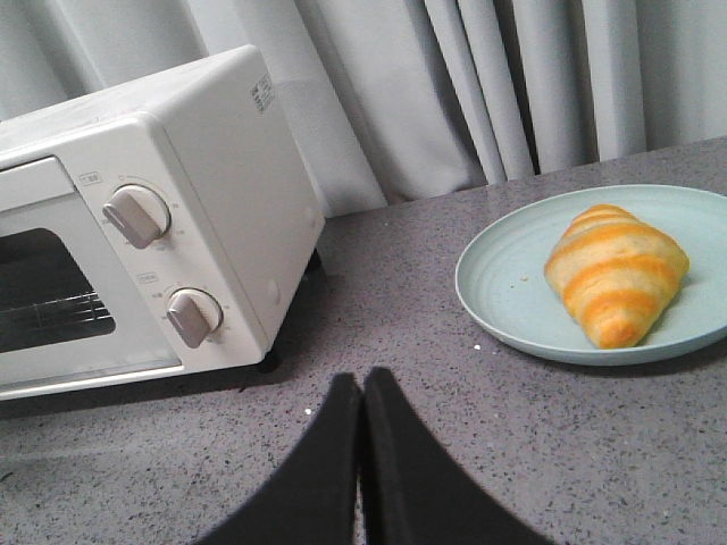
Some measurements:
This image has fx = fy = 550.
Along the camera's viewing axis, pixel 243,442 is 0.367 metres out.
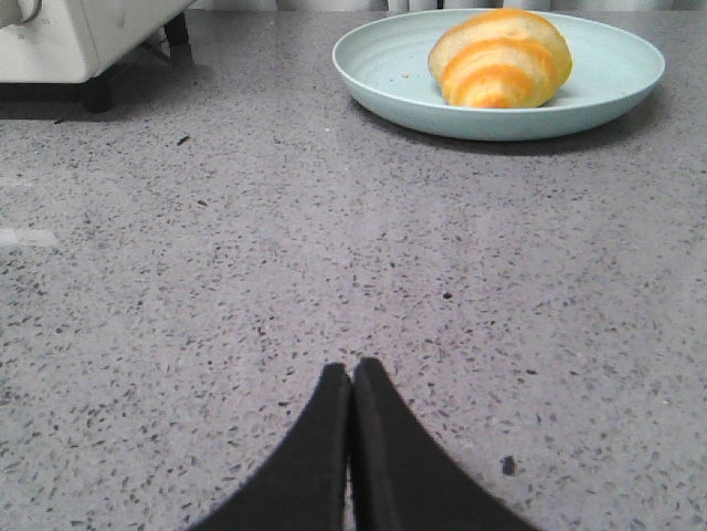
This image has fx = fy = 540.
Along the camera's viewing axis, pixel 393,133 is 0.320 metres out.
